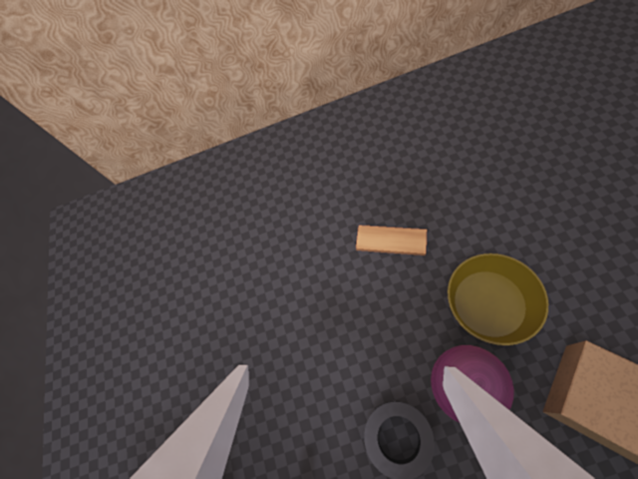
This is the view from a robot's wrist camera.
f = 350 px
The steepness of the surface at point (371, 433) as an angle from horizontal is 0 deg.
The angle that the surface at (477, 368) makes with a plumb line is 69 deg.
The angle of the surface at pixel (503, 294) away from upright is 90 deg.
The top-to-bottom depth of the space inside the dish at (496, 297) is 0.022 m.
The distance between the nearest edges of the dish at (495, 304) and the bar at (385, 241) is 0.035 m.
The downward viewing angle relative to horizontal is 64 deg.
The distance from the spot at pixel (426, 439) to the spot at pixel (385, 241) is 0.169 m.
